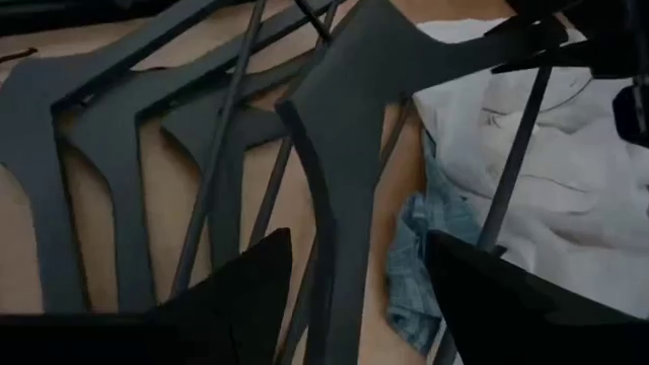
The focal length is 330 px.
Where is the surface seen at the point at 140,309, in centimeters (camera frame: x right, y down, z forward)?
(-11.8, 7.8, 20.6)

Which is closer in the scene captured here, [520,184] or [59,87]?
[59,87]

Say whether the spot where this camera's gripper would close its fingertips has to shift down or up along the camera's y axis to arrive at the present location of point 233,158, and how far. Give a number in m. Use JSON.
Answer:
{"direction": "up", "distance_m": 0.043}

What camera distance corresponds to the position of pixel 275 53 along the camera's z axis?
1.161ft

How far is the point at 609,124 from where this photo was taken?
388 mm

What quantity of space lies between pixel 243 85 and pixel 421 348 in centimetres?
29.2

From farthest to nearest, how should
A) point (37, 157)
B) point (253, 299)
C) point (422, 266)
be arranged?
point (422, 266)
point (37, 157)
point (253, 299)

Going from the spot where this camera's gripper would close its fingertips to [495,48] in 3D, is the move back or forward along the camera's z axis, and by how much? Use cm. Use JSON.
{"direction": "forward", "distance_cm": 8.5}

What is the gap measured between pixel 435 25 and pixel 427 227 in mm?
332

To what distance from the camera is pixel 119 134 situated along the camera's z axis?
245mm

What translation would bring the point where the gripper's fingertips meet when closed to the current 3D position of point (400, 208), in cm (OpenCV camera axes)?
(6.7, 0.5, 24.0)

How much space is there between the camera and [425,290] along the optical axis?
292 mm

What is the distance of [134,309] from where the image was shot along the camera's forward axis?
0.673 ft

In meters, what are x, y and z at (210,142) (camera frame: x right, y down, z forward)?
(-0.096, -0.036, 0.270)

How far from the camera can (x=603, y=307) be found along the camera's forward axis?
0.060m

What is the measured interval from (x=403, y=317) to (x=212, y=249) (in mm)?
175

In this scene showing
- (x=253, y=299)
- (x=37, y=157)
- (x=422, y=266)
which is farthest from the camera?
(x=422, y=266)

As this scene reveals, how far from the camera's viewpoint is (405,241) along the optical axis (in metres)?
0.301

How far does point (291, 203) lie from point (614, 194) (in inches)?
12.67

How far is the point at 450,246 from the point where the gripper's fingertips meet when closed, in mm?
32

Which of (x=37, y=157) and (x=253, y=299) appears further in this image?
(x=37, y=157)

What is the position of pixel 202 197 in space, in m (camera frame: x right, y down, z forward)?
(-0.086, 0.008, 0.226)

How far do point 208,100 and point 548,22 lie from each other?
265 mm

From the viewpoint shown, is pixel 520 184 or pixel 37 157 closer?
pixel 37 157

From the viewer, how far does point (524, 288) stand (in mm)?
65

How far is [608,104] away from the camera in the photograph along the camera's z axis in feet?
1.333

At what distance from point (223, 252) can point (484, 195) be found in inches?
9.79
